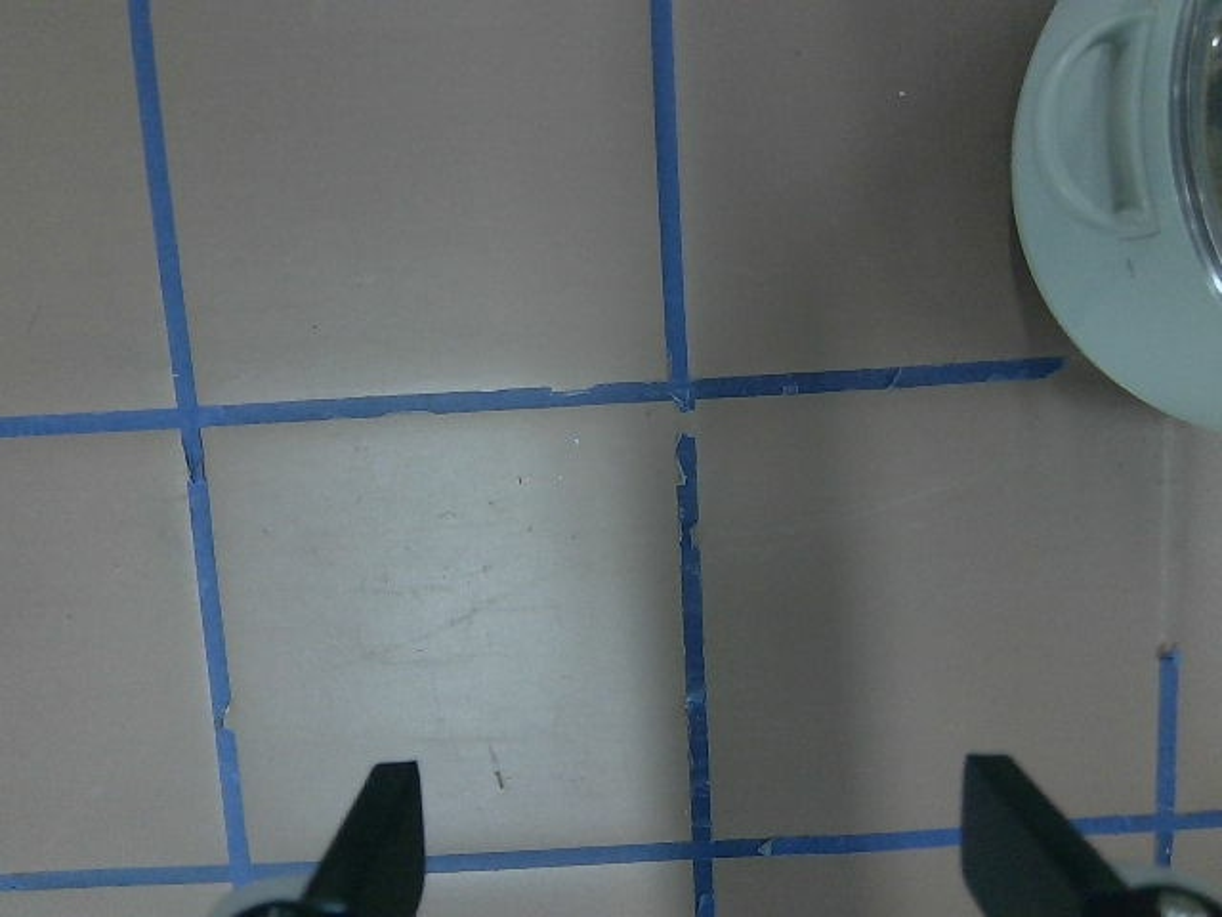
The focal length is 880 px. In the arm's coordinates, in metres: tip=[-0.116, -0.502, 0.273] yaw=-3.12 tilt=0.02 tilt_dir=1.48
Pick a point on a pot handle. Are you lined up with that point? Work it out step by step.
Pot handle: at (1127, 214)
Going straight down, the gripper lands at: (642, 508)
Error right in the image ≈ 0.180 m
Error up in the image ≈ 0.125 m
Image right, in the arm's axes = (cos(yaw), sin(yaw)) = (cos(-3.12), sin(-3.12)) = (-1.000, -0.022)
Image up, in the arm's axes = (-sin(yaw), cos(yaw)) = (0.022, -1.000)
Move = error right × image right + error up × image up = 0.180 × (-1.000, -0.022) + 0.125 × (0.022, -1.000) = (-0.177, -0.129) m
Goal = tip + move = (-0.116, -0.502) + (-0.177, -0.129) = (-0.293, -0.631) m
Distance to move = √((-0.177)² + (-0.129)²) = 0.219 m
Lined up (within 0.02 m)? 0.219 ≥ 0.02, so no
